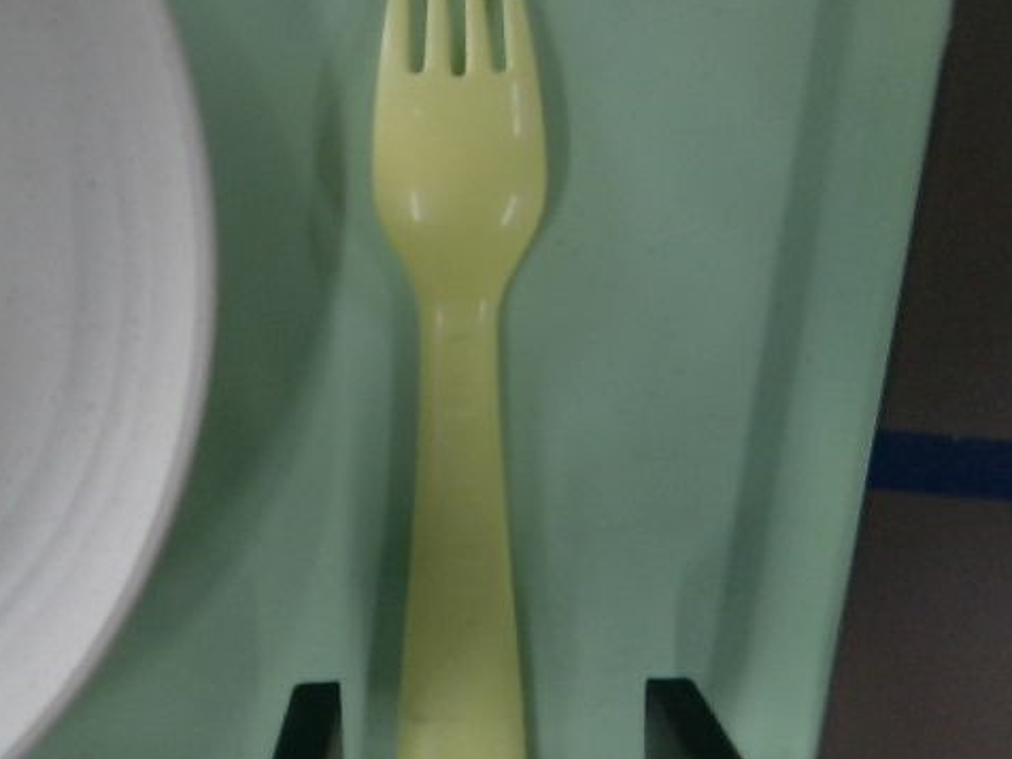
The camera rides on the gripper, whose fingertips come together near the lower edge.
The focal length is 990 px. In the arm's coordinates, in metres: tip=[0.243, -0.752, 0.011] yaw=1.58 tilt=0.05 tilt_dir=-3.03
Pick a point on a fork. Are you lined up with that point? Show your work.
Fork: at (460, 145)
Going straight down, the gripper lands at: (492, 735)
Gap right in the picture ≈ -0.003 m
Gap up in the picture ≈ 0.094 m
Picture right, in the arm's axes = (cos(yaw), sin(yaw)) = (cos(1.58), sin(1.58)) = (-0.009, 1.000)
Picture up, in the arm's axes = (-sin(yaw), cos(yaw)) = (-1.000, -0.009)
Move = gap right × picture right + gap up × picture up = -0.003 × (-0.009, 1.000) + 0.094 × (-1.000, -0.009) = (-0.094, -0.004) m
New position = tip + move = (0.243, -0.752) + (-0.094, -0.004) = (0.149, -0.756) m
Distance to move = √((-0.094)² + (-0.004)²) = 0.094 m
Lined up (within 0.02 m)? 0.094 ≥ 0.02, so no
